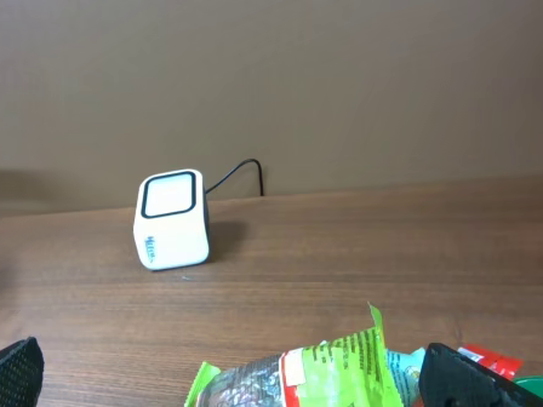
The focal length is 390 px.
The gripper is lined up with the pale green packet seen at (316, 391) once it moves 2 in right and 5 in down.
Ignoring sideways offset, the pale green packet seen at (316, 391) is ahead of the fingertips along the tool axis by 4 in.
